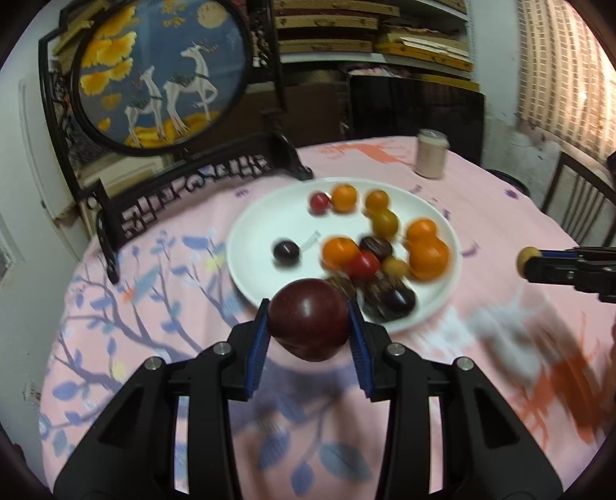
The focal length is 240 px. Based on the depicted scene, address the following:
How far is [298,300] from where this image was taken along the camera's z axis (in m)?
0.097

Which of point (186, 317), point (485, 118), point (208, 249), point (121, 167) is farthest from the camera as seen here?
point (485, 118)

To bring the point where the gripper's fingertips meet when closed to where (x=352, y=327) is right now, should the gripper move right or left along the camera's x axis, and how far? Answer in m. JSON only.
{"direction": "right", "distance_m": 0.020}

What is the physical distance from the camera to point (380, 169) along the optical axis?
17.82 inches

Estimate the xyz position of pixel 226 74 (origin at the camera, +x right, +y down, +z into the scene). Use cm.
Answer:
(-13.4, -28.0, 30.2)

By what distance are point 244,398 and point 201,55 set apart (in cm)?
42.3

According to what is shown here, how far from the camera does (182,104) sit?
28.1 cm

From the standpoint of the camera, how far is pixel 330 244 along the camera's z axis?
0.235 m

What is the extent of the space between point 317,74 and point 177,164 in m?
1.000

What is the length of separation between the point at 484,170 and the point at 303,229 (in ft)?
1.561

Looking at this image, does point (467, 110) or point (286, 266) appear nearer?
point (286, 266)

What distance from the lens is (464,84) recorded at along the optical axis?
0.964 metres

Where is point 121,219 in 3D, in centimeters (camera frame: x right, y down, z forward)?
(-30.5, -4.1, 29.7)

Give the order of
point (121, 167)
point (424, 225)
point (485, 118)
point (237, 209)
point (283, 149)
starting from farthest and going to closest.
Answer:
point (485, 118)
point (121, 167)
point (283, 149)
point (237, 209)
point (424, 225)

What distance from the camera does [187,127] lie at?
1.006ft

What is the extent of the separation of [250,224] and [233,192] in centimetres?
16.1

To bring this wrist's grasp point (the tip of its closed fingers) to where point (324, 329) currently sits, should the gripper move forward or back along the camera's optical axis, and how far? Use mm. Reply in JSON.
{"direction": "back", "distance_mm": 37}

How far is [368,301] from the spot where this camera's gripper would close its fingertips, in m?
0.081

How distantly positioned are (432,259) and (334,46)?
1.150 metres

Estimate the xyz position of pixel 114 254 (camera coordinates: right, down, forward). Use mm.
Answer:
(-314, 17, 289)

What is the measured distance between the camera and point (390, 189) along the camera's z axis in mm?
325

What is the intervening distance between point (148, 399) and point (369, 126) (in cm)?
122.1

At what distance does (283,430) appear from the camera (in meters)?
0.133

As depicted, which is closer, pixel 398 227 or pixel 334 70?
pixel 398 227

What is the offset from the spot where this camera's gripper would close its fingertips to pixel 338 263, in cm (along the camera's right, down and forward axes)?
(3.1, -1.6, 10.1)

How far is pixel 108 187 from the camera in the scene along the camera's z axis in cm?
86.5

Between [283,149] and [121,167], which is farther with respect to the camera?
[121,167]
